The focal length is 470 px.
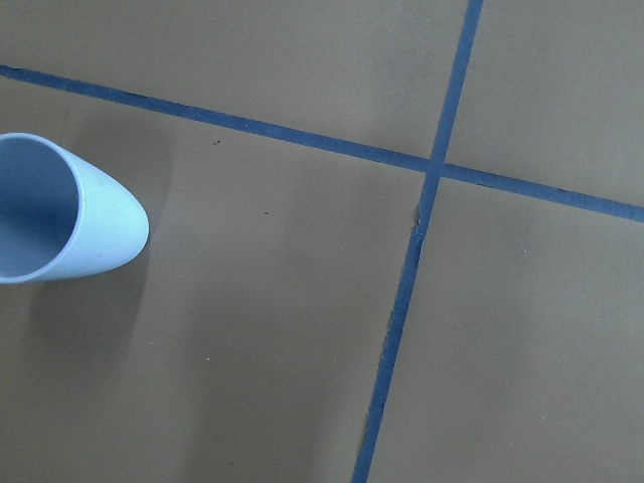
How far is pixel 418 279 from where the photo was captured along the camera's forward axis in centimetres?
32.5

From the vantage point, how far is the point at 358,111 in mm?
338

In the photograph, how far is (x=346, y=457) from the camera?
31.7cm

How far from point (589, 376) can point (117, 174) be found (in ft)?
1.187

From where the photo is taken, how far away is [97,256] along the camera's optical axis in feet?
0.869

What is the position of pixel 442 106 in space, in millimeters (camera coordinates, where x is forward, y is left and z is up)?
(334, -85, 96)

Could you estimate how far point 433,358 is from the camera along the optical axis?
319mm

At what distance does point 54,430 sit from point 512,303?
33.5 centimetres

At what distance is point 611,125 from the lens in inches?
12.79

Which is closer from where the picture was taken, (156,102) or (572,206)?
(572,206)

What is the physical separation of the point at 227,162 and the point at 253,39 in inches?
3.75

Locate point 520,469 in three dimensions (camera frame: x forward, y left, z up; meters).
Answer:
(0.309, -0.131, -0.153)

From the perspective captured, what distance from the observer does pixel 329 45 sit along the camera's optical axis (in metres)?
0.345

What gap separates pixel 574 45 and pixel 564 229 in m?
0.133

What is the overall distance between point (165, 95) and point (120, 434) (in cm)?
24.9

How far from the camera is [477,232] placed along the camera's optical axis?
1.065 feet

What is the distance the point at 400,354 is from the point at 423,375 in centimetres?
2.0

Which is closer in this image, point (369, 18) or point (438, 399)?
point (438, 399)

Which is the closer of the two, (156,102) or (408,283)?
(408,283)

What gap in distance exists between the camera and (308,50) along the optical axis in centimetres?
34.5

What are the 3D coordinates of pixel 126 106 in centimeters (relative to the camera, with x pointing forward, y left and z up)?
(35.1, 14.9, 10.1)
